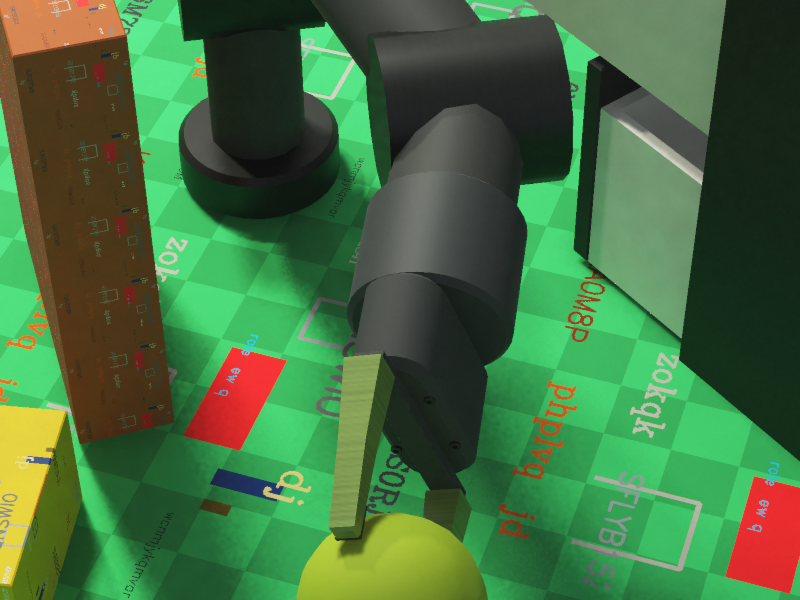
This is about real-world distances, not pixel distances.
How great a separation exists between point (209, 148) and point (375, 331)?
19.29 inches

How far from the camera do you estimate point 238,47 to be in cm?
124.5

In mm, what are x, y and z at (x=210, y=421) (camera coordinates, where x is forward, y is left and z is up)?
(1195, 111, -71)

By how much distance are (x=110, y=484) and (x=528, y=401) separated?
24.8 centimetres

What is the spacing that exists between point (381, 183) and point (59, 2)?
0.606 feet

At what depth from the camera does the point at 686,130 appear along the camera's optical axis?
4.106 ft

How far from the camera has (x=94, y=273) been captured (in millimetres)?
1095

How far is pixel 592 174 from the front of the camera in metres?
1.230

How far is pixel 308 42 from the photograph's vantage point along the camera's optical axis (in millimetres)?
1450

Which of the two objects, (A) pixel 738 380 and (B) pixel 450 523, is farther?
(A) pixel 738 380

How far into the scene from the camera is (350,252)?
4.254ft

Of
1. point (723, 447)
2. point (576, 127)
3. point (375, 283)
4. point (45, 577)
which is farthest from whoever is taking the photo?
point (576, 127)

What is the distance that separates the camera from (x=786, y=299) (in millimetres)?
1113

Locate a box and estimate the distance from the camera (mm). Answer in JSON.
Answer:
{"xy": [86, 208], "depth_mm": 1062}

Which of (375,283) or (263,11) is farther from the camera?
(263,11)

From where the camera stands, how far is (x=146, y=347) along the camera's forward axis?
1.145m

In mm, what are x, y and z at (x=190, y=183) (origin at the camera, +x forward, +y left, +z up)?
(1324, 135, 75)

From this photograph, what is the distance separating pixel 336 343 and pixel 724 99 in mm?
295
